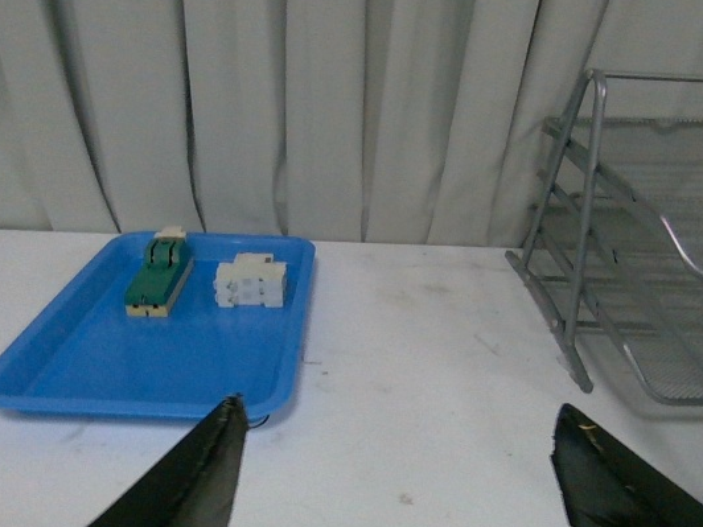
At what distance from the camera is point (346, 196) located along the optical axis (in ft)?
2.26

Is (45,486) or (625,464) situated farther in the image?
(45,486)

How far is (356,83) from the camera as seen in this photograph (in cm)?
61.0

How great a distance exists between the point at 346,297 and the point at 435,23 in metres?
0.32

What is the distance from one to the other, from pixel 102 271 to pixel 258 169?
0.22m

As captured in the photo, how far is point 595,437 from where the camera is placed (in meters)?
0.09

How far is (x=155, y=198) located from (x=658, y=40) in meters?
0.62

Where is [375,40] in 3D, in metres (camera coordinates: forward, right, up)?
(0.591, 0.027, 0.245)

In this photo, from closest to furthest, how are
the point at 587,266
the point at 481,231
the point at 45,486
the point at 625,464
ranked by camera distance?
1. the point at 625,464
2. the point at 45,486
3. the point at 587,266
4. the point at 481,231

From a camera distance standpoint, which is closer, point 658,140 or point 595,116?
point 595,116

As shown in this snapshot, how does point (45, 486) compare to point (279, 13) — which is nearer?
point (45, 486)

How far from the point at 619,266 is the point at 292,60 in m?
0.40

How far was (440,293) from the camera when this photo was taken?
2.086 ft

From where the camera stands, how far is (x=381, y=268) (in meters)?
0.68

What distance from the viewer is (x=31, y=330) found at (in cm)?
47.8

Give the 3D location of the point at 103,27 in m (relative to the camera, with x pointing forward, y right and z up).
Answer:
(0.577, -0.269, 0.257)

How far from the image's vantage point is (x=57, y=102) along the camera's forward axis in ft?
2.05

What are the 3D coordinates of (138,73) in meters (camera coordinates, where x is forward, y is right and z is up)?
(0.602, -0.242, 0.215)

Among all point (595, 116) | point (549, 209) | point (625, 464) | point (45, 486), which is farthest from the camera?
point (549, 209)

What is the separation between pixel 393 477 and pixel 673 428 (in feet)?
0.84

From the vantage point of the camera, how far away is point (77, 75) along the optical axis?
619mm

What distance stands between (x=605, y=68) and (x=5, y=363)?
26.53 inches

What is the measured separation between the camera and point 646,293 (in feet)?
1.41
